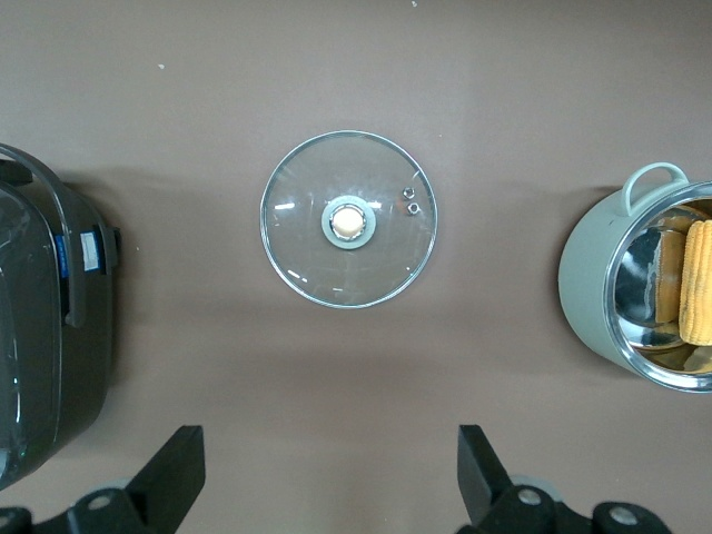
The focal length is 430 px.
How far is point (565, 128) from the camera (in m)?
0.57
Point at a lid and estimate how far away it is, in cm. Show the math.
Pixel: (349, 221)
Edge pixels: (348, 131), (348, 307)
Size in pixels = 307 - 131 = 176 px
Actual size ~ 23.8 cm
Distance from the camera = focal length * actual size / size in pixels = 430 * 23.8 / 176 = 58.1 cm
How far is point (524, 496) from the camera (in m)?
0.10
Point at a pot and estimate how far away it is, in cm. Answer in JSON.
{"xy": [604, 238], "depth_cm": 49.1}
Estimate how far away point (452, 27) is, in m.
0.55
